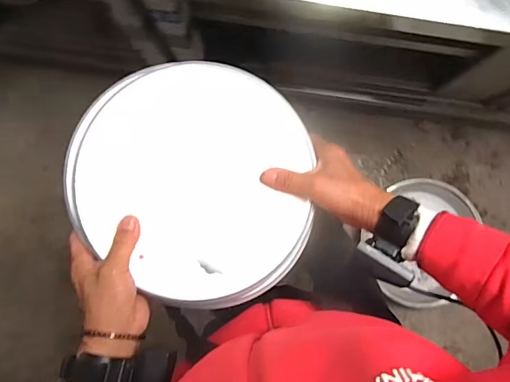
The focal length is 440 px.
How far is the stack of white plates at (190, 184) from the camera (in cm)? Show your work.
Edge pixels: (64, 166), (316, 166)
Physical span ≈ 27.9 cm
Apparent span = 316 - 64 = 252 px
Distance = focal length × physical span / apparent span = 440 × 27.9 / 252 = 48.7 cm
